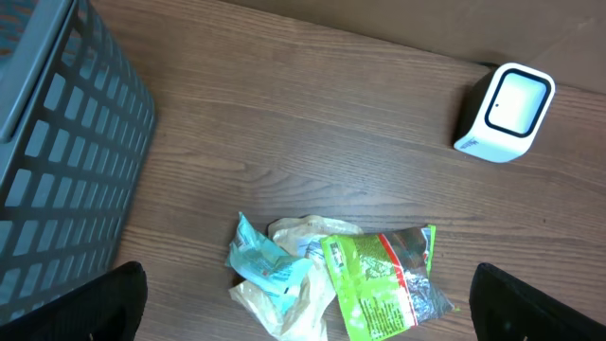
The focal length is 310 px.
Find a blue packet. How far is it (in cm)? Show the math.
Position in the image: (276, 270)
Edge pixels: (231, 242), (299, 289)
Span in the image = √((299 − 231)² + (289 − 242)²) = 83 px
Actual span ≈ 10.5 cm
Depth = focal length × actual span ÷ span in the image = 310 × 10.5 ÷ 83 = 39.2 cm
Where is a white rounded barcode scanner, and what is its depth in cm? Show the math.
Position in the image: (507, 99)
Edge pixels: (486, 159), (521, 65)
Span in the image = √((521 − 486)² + (159 − 65)²) = 100 px
Actual span ≈ 13.9 cm
Depth = focal length × actual span ÷ span in the image = 310 × 13.9 ÷ 100 = 43.1 cm
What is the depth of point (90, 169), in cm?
30.1
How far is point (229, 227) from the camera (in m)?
0.445
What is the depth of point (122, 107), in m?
0.338
